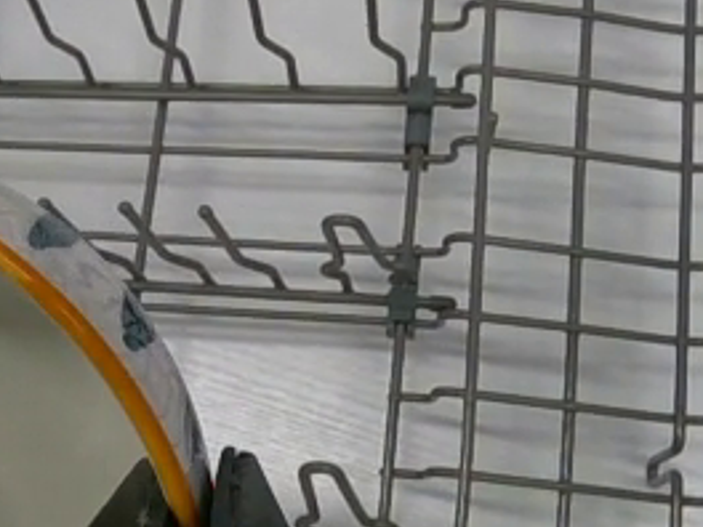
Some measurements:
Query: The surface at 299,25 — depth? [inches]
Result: 18.0 inches
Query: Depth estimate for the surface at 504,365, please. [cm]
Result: 40.9 centimeters
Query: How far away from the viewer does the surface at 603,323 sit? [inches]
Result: 16.3 inches
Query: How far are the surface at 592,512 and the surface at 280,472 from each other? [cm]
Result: 11.7 centimeters
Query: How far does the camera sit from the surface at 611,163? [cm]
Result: 43.3 centimeters
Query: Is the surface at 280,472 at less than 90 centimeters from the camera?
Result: Yes
